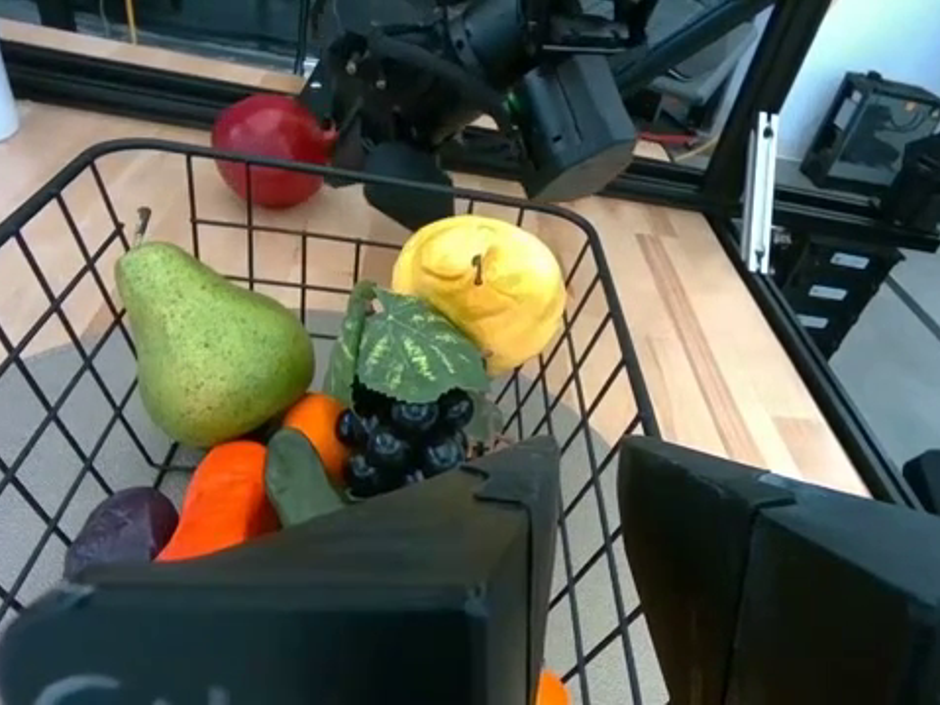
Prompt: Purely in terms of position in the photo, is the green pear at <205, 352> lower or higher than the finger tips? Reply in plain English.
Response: In the photo, the green pear at <205, 352> appears higher than the finger tips.

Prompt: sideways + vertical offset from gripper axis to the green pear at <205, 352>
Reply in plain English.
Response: Move 0.140m left and 0.027m down.

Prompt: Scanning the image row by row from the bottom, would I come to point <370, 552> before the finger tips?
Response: Yes.

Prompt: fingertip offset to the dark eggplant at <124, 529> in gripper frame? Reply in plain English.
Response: You'd move 0.158m left, 0.080m down and 0.095m forward.

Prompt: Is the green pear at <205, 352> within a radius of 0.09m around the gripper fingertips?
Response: No.

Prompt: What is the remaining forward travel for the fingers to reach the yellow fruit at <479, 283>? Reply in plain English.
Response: Roughly 0.158m.

